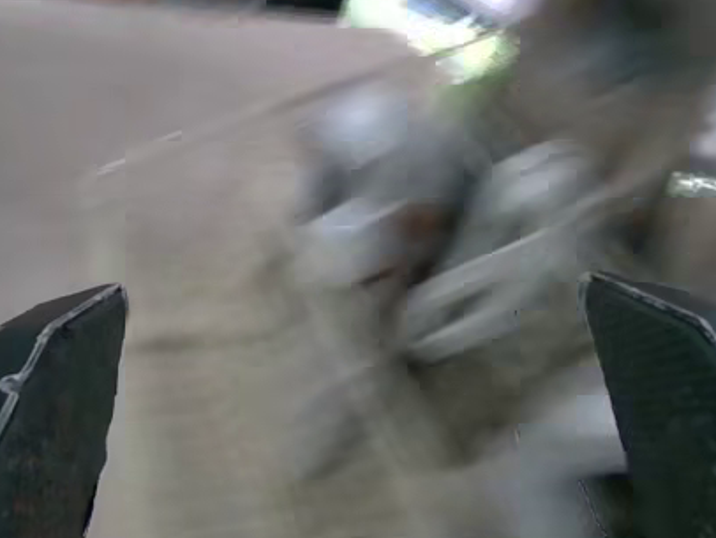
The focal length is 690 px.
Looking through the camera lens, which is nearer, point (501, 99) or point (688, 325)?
point (688, 325)

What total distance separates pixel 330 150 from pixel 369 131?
0.058 feet

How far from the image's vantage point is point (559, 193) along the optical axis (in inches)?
9.32

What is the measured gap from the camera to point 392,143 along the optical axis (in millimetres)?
255

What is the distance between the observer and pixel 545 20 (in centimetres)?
24.8

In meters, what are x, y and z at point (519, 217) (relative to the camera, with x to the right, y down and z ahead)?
(0.055, -0.018, 0.243)

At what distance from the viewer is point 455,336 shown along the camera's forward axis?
0.240 metres

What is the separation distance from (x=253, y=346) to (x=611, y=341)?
0.304 meters

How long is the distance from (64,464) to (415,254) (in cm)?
19.4

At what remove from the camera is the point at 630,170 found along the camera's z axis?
0.761 feet

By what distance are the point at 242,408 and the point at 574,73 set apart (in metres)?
0.225

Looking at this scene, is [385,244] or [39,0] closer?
[385,244]

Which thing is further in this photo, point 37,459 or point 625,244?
point 625,244

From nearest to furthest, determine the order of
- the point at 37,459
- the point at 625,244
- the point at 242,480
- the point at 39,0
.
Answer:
the point at 37,459
the point at 625,244
the point at 242,480
the point at 39,0

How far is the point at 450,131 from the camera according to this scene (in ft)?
0.871

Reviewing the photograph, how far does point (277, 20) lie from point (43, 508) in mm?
782

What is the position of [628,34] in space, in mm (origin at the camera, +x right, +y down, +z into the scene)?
(91, -79, 236)

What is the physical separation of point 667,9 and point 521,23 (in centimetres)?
5.7

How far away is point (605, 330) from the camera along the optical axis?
10.2 cm

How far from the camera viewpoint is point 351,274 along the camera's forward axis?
257 mm

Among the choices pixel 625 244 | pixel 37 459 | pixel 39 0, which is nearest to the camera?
pixel 37 459

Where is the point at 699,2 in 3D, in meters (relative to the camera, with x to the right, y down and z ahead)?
(0.101, -0.079, 0.207)

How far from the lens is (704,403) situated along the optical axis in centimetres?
7.7
